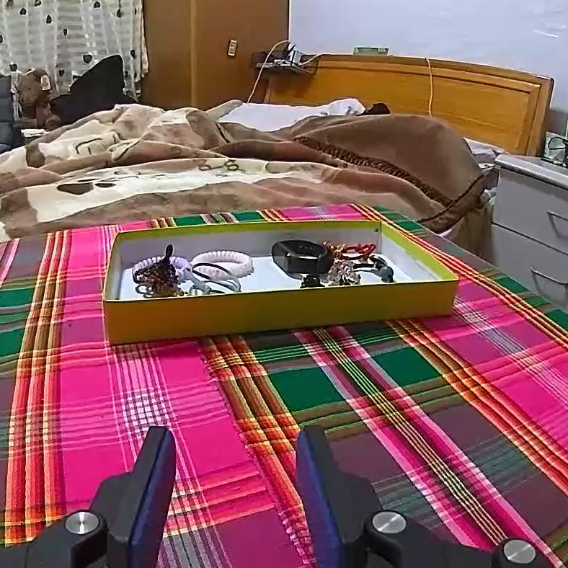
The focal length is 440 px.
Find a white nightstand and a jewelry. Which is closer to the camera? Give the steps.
White nightstand: at (566, 237), depth ≈ 76.4 cm
Jewelry: at (234, 263), depth ≈ 42.5 cm
Comparison: 42.5 < 76.4
Answer: jewelry
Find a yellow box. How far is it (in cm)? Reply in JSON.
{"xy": [274, 302], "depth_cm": 30.9}
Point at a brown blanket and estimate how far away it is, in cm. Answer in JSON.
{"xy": [130, 162], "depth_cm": 113.9}
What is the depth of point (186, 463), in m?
0.213
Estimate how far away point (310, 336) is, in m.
0.316
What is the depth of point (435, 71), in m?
1.282
